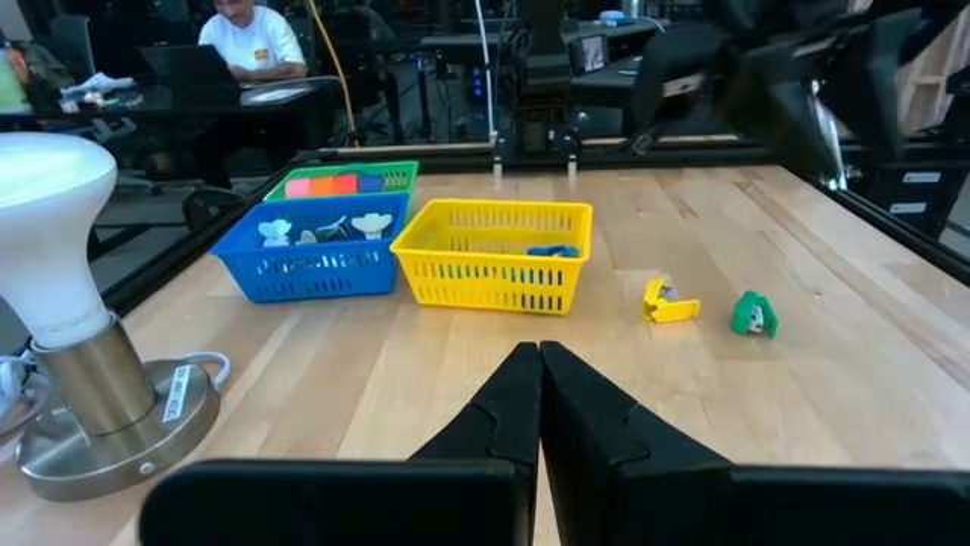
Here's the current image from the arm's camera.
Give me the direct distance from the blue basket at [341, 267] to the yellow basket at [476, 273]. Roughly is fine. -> 12 cm
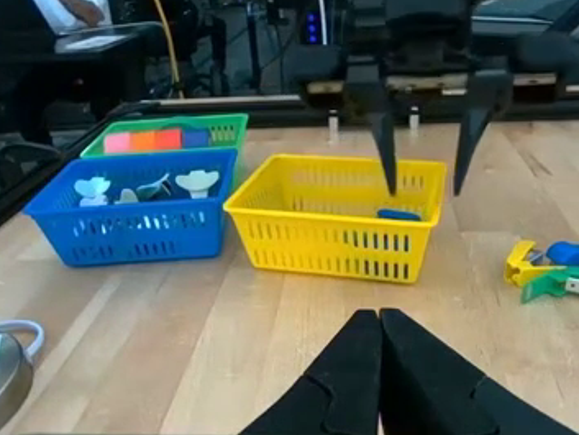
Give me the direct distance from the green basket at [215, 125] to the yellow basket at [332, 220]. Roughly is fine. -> 28 cm
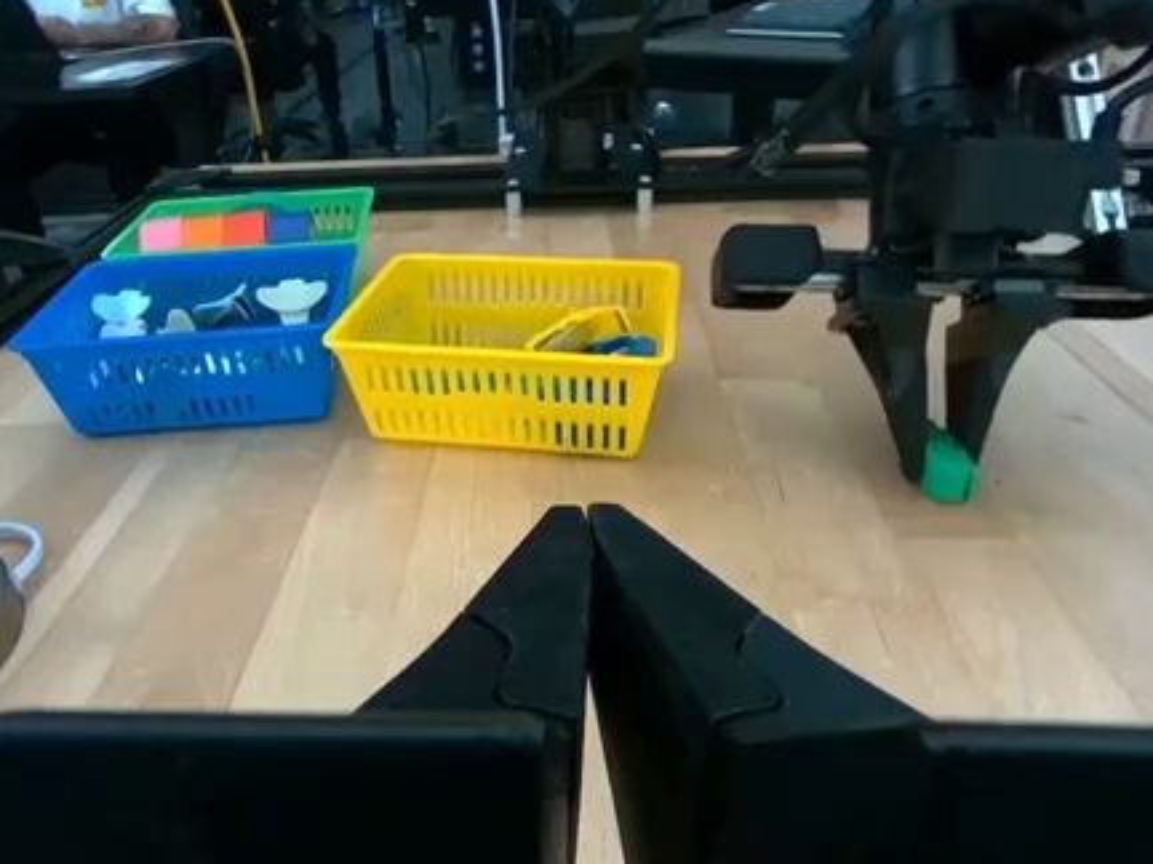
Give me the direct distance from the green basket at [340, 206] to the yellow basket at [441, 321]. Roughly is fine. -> 15 cm
